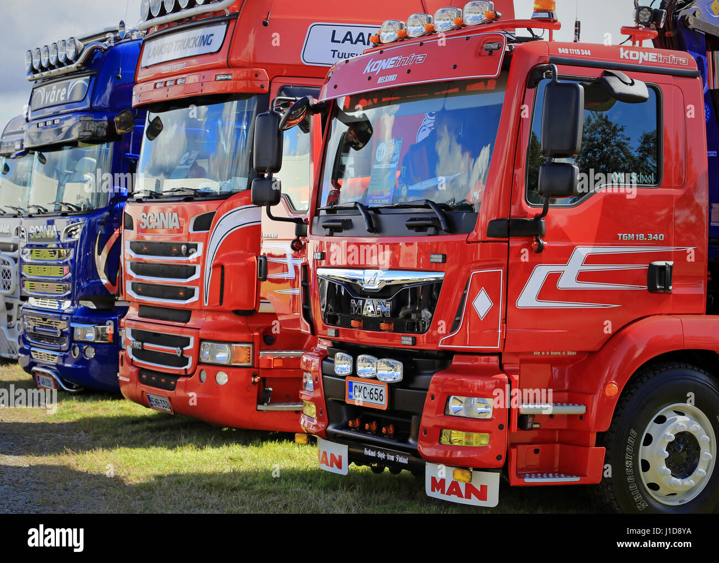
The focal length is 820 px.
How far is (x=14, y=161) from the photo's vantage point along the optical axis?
42.9ft

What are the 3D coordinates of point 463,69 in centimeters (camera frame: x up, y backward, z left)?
(131, -507, -64)

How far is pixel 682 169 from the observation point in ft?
17.5

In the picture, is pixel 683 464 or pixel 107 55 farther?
pixel 107 55

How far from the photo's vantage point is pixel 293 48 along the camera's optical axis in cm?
738

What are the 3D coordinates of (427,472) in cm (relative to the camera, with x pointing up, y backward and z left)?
(-118, -506, -42)

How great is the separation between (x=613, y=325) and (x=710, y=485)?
4.24 feet

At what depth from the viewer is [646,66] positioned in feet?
17.3

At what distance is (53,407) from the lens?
31.5 ft

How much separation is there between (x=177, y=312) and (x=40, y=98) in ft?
15.1

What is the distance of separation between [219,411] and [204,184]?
6.73 ft

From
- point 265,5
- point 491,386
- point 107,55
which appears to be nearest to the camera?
point 491,386

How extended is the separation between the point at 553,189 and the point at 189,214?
12.6ft

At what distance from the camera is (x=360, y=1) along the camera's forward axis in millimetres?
7520

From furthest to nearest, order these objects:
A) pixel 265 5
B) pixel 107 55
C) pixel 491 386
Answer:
pixel 107 55, pixel 265 5, pixel 491 386

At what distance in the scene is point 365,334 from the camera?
539 centimetres

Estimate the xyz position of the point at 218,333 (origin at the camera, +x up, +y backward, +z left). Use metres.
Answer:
(-0.46, -7.34, 1.26)

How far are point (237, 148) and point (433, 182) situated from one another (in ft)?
8.98

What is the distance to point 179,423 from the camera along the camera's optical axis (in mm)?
8688

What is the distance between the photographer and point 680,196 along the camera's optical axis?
5.30 meters

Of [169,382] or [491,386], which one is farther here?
[169,382]

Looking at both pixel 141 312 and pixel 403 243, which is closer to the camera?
pixel 403 243

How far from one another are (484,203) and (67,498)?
3732mm
